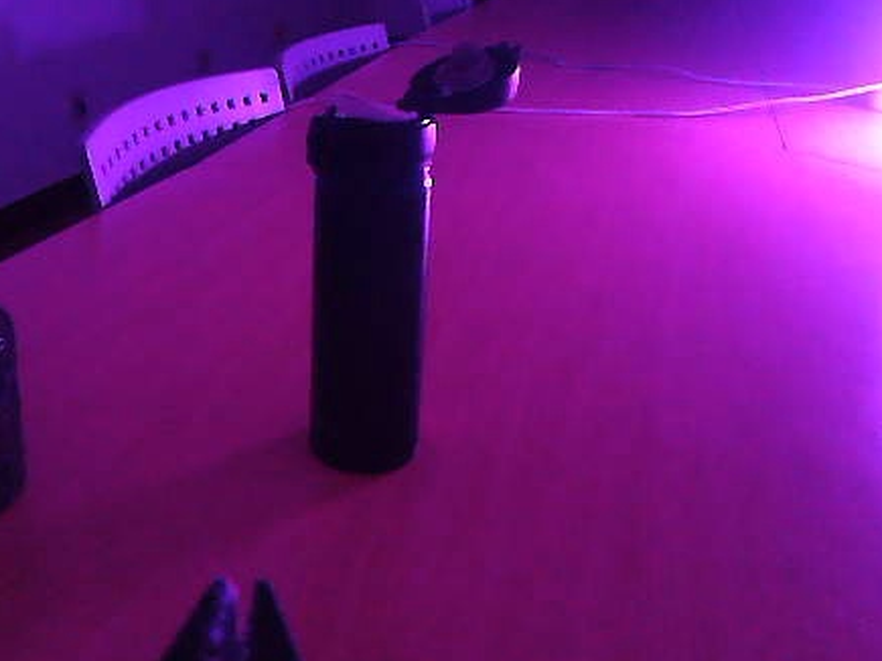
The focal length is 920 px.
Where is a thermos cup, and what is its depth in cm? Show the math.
Location: (368, 292)
Opposite edges: (371, 106), (371, 473)
Size in pixels = 473 - 106 = 367 px
Actual size ≈ 21.0 cm
Distance from the camera = focal length * actual size / size in pixels = 920 * 21.0 / 367 = 52.6 cm
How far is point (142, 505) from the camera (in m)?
0.500
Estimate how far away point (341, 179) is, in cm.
47.2
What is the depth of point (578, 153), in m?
1.201
